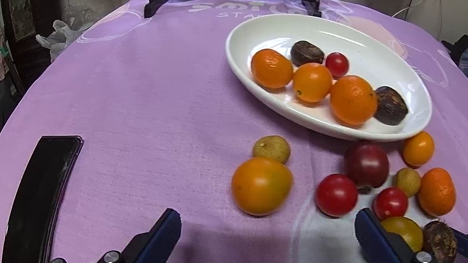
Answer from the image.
Q: is the large orange-yellow fruit at pixel (261, 184) thinner than 2 centimeters across
(yes/no)
A: no
Q: What's the camera's distance to the red cherry tomato at pixel (337, 194)?
A: roughly 14.1 centimeters
Q: What's the length of the vector from the white plate at pixel (374, 62) to the large orange-yellow fruit at pixel (261, 184)?
A: roughly 27.8 centimeters
Q: which one closer to camera, the white plate at pixel (374, 62) or the large orange-yellow fruit at pixel (261, 184)?
A: the large orange-yellow fruit
